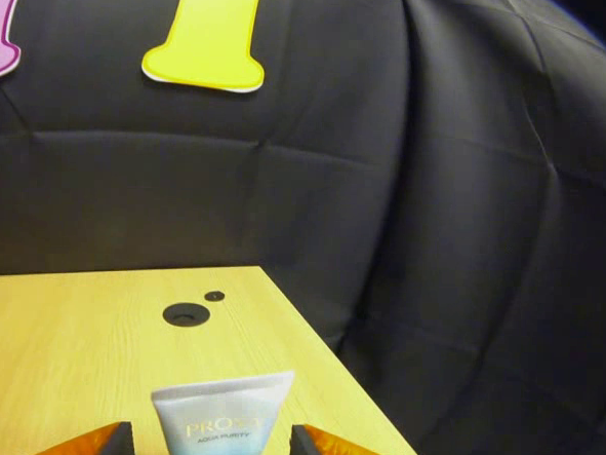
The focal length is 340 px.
Any idea how far the spot at pixel (172,230) is from the tube near (219,453)? Give it in mm. A rough figure will do. Use a full sentence.
=> From the spot at pixel (172,230) to the tube near (219,453) it is 394 millimeters.
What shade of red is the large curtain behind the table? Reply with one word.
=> Black
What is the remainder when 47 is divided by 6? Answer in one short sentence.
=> The remainder is 5.
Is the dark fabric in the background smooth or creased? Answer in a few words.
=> Creased, with visible fold lines
Is distance camera to the spot at pixel (193,235) smaller than 300 millimeters? (yes/no)
=> no
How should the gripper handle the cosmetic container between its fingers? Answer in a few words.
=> Gently, without squeezing hard
Measured from the camera, is the spot at pixel (448,301) farther than the tube near (219,453)? (yes/no)
=> yes
